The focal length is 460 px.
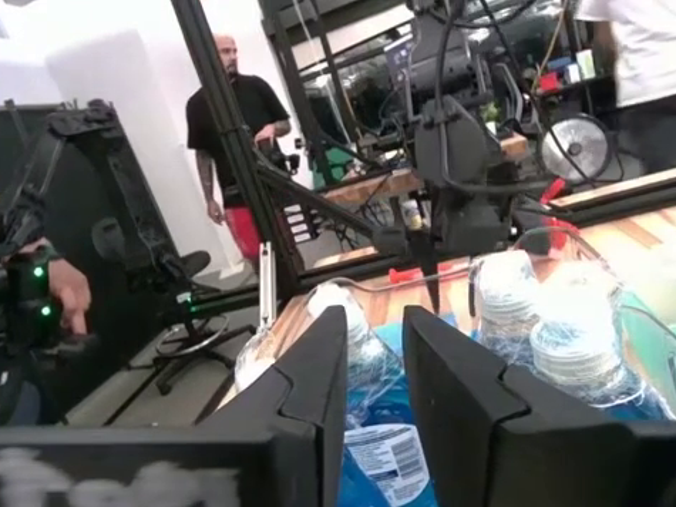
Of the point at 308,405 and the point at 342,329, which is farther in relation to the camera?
the point at 342,329

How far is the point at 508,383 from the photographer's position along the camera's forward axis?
6.9 cm

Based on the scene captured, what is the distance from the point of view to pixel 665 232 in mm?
585

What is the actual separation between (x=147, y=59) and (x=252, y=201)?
3.355 meters

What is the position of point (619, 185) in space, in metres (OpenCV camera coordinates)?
(0.475, -0.114, 0.772)

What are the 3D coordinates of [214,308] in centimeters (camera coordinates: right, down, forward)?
(-24.3, 10.8, 91.0)

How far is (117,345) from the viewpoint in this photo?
120.96 inches

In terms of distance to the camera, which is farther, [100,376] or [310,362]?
[100,376]

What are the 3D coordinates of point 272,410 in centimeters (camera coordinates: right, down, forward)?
(-0.9, 2.1, 6.2)

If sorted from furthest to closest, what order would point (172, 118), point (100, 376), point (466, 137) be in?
point (172, 118)
point (100, 376)
point (466, 137)

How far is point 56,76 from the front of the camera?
140.99 inches

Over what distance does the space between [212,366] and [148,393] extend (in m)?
0.383

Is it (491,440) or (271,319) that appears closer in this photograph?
(491,440)

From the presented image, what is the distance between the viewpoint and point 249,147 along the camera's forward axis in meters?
0.786

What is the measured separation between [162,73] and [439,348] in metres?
4.021

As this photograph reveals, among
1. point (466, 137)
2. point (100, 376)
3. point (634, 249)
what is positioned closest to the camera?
point (466, 137)

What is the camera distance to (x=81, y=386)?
9.066 ft

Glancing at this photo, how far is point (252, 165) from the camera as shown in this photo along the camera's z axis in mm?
791

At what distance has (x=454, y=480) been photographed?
77 millimetres

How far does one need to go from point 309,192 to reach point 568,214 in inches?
16.62

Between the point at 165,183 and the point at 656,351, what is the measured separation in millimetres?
3844

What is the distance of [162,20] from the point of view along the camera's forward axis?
3.507m

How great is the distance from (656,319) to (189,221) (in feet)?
12.380
